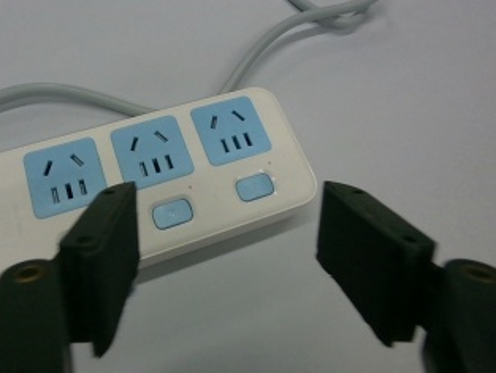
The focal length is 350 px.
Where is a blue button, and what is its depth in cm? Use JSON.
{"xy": [171, 211], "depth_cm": 16.0}
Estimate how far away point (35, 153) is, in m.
0.164
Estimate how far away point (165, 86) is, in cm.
22.0
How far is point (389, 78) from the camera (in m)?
0.241
